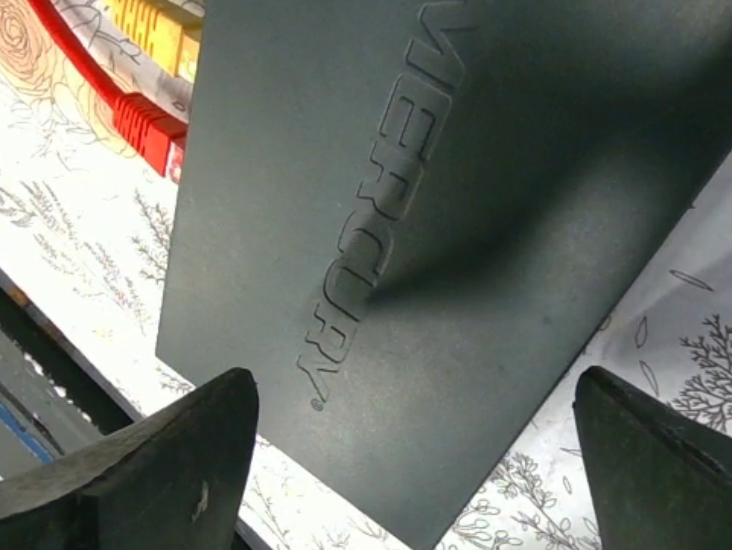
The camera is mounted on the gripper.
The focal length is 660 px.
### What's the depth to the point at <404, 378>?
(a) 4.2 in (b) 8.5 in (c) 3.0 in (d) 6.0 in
d

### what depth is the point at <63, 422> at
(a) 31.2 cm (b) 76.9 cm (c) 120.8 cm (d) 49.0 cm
a

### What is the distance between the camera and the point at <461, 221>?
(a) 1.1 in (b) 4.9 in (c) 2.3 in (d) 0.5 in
b

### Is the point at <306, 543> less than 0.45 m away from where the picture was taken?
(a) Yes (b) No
a

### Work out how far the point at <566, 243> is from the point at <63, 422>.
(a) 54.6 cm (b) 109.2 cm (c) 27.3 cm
c

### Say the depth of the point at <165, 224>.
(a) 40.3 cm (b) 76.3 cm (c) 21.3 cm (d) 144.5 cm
c

